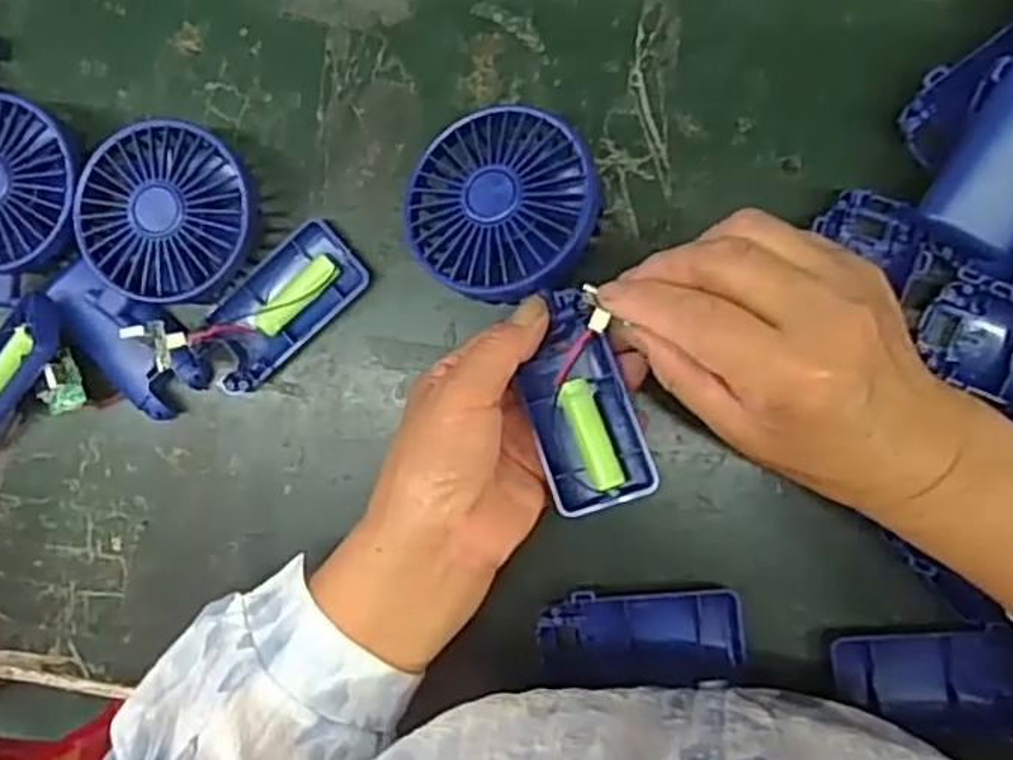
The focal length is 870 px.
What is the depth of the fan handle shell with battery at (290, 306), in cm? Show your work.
Edges: (214, 381), (355, 251)
Actual size ≈ 10.0 cm
Apparent size = √((355 - 214)² + (381 - 251)²) = 192 px
Depth = focal length · actual size / apparent size = 870 · 10.0 / 192 = 45.3 cm
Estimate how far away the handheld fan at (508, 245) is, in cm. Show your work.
Edges: (490, 107), (573, 520)
Actual size ≈ 18.7 cm
Apparent size = √((573 - 490)² + (520 - 107)²) = 421 px
Depth = focal length · actual size / apparent size = 870 · 18.7 / 421 = 38.6 cm
